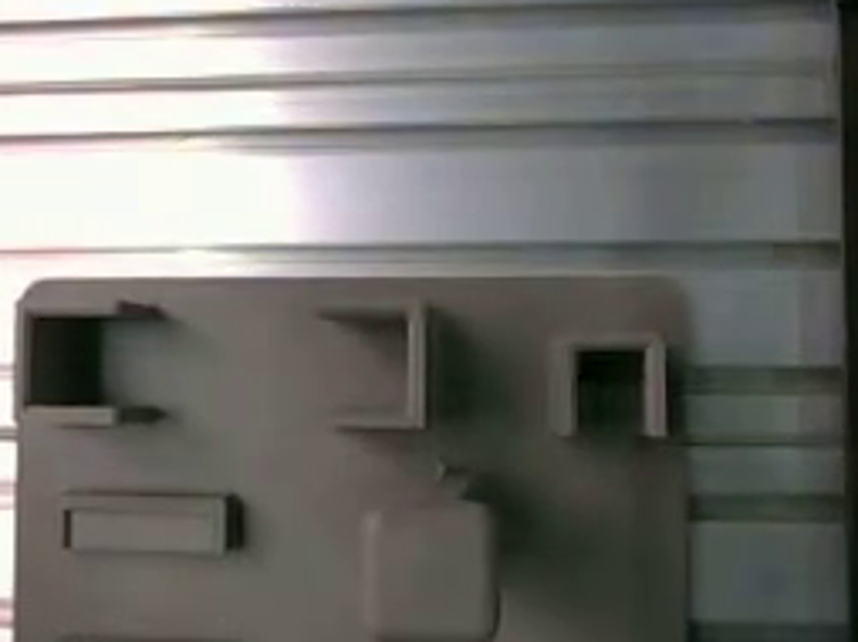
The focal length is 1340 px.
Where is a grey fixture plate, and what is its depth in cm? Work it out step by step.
Position in the image: (410, 437)
Opposite edges: (18, 599), (687, 599)
Apparent span = 687 - 18 = 669 px
Real span: about 21.3 cm
Distance = focal length * real span / apparent span = 1340 * 21.3 / 669 = 42.7 cm
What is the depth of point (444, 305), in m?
0.43
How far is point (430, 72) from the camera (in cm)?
44.0
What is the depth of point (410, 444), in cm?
42.7
